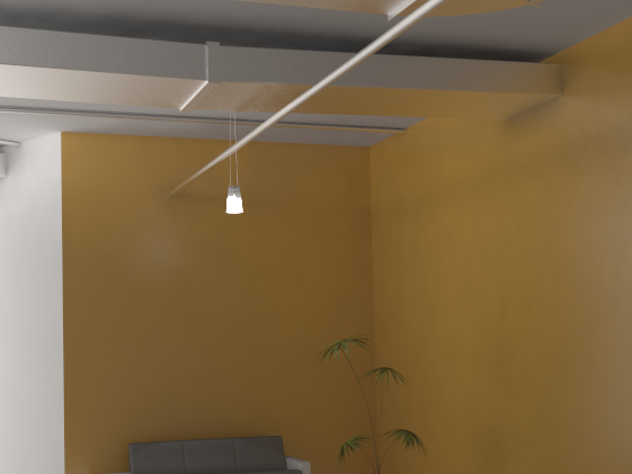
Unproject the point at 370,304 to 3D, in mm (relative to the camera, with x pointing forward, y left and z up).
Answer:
(13200, -713, -896)

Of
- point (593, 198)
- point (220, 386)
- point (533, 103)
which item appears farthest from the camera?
point (220, 386)

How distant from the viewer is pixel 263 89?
853 cm

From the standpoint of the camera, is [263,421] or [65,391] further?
[263,421]

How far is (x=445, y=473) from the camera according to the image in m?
11.2

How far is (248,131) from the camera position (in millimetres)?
12303

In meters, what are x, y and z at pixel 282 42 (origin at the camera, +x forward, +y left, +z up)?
(8.83, 0.30, 1.69)

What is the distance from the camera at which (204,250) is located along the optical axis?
1249 cm

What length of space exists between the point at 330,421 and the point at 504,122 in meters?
4.69

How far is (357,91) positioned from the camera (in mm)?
8778

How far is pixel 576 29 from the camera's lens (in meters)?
8.75

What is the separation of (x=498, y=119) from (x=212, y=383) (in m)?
4.78

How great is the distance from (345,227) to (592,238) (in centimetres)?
480

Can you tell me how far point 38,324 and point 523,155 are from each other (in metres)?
6.12

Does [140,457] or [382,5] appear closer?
[382,5]

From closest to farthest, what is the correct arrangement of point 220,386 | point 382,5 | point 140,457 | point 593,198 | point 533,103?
point 382,5
point 593,198
point 533,103
point 140,457
point 220,386

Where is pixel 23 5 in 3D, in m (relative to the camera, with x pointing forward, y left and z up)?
(7.71, 2.24, 1.77)

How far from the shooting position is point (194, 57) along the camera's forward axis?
320 inches

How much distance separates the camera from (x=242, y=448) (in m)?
12.0

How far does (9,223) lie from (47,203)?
837 millimetres

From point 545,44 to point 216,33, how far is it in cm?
296

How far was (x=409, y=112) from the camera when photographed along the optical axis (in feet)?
31.7

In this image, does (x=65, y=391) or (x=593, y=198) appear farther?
(x=65, y=391)
